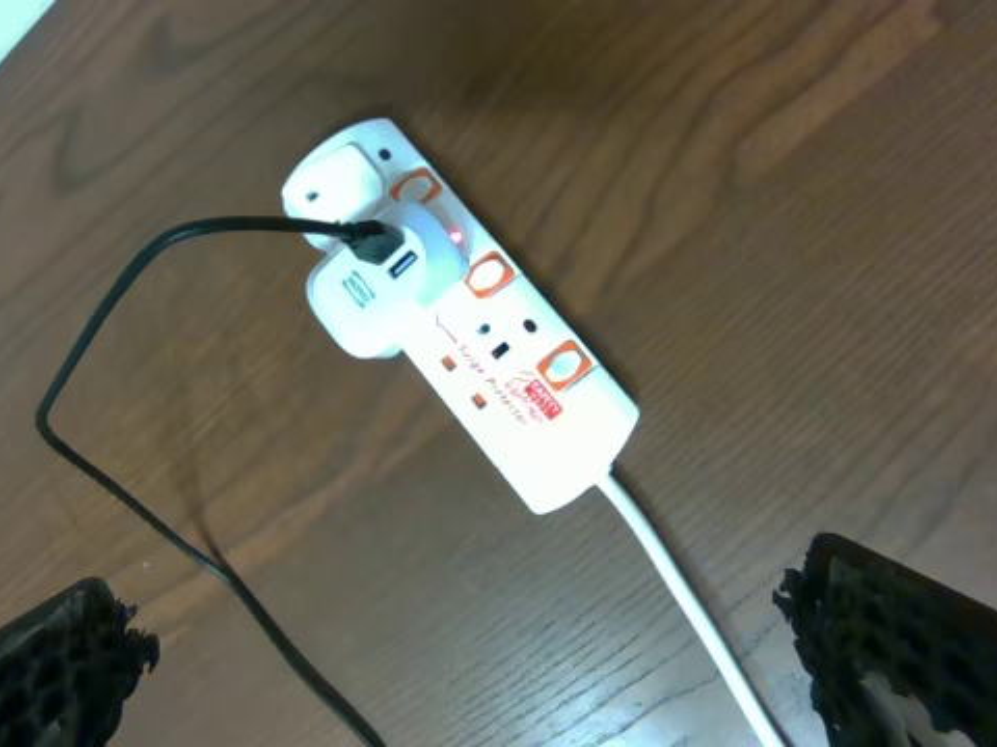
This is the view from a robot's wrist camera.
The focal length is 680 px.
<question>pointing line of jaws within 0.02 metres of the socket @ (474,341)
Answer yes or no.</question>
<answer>no</answer>
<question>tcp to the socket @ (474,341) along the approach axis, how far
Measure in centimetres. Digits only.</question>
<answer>21.6</answer>
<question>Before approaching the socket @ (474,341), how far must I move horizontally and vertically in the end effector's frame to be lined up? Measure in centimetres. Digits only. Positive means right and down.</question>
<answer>1.6, 4.5</answer>
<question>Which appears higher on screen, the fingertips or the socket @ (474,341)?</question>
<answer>the socket @ (474,341)</answer>
